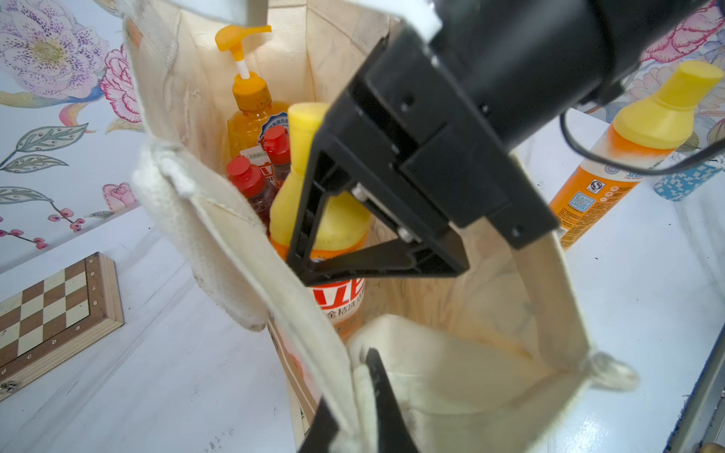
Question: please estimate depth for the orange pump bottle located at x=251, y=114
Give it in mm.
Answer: 261 mm

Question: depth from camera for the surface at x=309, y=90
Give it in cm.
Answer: 29 cm

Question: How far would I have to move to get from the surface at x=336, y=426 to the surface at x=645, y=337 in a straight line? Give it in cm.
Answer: 44 cm

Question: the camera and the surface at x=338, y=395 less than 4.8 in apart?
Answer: Yes

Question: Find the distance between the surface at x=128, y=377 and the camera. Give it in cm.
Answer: 32 cm

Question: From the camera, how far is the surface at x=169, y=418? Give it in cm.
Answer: 29 cm

